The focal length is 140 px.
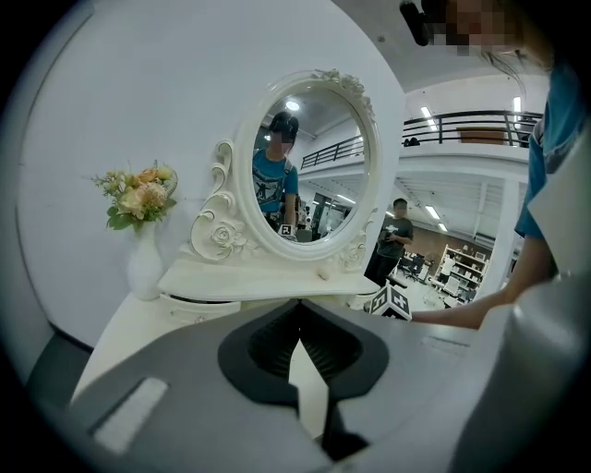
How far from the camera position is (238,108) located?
28.0 cm

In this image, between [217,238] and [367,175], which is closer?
[217,238]

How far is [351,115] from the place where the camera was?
1.398 feet

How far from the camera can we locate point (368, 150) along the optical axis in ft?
1.60

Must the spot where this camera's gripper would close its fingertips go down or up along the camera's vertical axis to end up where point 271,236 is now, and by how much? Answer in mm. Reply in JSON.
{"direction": "up", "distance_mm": 44}

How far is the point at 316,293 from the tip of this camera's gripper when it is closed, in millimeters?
309

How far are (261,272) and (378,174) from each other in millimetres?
580

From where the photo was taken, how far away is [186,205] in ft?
1.01

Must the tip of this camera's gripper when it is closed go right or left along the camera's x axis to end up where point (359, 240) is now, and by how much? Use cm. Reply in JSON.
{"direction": "right", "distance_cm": 25.8}

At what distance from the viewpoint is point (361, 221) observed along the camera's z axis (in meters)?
0.54

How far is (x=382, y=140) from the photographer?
48.4 cm

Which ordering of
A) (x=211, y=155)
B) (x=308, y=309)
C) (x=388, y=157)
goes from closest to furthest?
(x=308, y=309) < (x=211, y=155) < (x=388, y=157)

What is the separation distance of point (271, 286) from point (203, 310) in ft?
0.57

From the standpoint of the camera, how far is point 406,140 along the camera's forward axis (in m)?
2.27

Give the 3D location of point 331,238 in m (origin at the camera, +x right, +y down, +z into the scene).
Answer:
(0.133, 0.020, 0.526)

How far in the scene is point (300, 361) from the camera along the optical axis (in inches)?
9.43

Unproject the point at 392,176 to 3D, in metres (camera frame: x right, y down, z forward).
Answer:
(0.499, -0.297, 0.616)

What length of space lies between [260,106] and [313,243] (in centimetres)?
45.2

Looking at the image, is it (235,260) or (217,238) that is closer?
(217,238)

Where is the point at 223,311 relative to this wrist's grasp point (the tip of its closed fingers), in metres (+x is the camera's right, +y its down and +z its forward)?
(-0.166, 0.113, 0.143)

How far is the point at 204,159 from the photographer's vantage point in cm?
29.3

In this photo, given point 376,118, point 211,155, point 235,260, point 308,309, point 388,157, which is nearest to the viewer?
point 308,309

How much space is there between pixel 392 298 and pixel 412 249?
19.091ft

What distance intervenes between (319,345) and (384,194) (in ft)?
2.33

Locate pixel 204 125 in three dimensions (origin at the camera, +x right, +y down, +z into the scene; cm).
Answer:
(-23.8, -27.8, 26.3)

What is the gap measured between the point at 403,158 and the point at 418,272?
418.6cm

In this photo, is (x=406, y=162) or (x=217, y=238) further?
(x=406, y=162)
